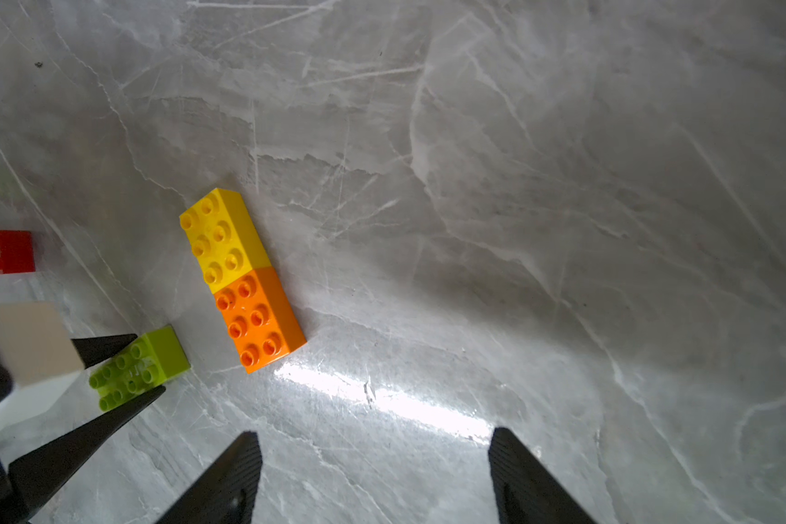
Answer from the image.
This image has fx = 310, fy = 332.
width of the yellow lego brick at (218, 224)? [centimetres] Answer in JSON.
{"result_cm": 3.7}

How wide must the gripper open to fit around the orange brick at (254, 308)? [centimetres] Answer in JSON.
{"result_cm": 3.7}

